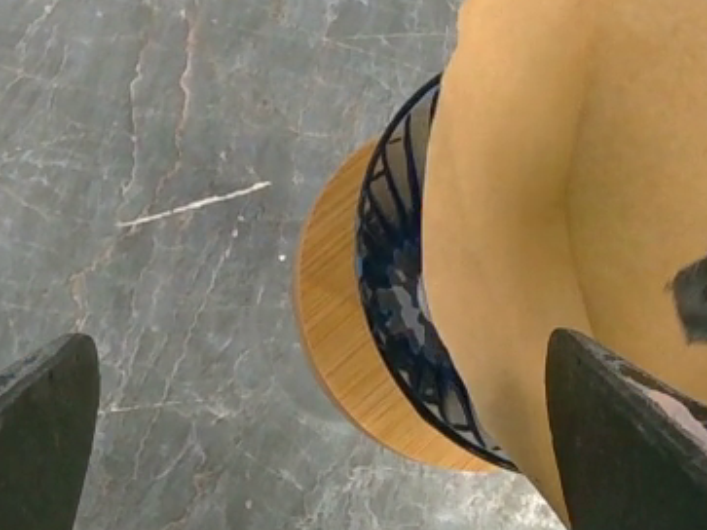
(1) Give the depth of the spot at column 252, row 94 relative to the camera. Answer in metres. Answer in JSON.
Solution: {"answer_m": 0.380}
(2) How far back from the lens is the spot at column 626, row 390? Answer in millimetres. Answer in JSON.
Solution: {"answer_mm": 112}
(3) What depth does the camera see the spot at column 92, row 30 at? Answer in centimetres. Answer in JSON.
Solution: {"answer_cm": 36.7}
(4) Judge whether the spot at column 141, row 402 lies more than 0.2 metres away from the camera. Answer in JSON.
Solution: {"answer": true}
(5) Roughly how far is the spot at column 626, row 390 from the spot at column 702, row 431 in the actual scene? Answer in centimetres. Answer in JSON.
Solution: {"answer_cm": 1.4}
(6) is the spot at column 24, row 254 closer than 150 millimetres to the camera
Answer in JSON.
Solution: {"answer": false}
